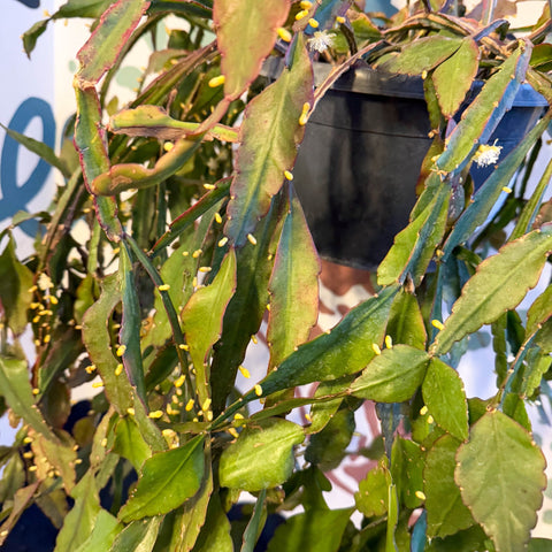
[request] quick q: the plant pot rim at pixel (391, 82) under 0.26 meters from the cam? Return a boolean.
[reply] False
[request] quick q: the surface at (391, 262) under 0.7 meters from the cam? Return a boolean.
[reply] True
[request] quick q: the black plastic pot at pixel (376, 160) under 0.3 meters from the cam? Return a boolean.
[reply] False
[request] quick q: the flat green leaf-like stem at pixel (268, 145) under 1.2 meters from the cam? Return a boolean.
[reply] True
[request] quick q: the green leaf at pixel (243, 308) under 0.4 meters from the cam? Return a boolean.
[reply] False
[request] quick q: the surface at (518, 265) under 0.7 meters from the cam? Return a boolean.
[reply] True
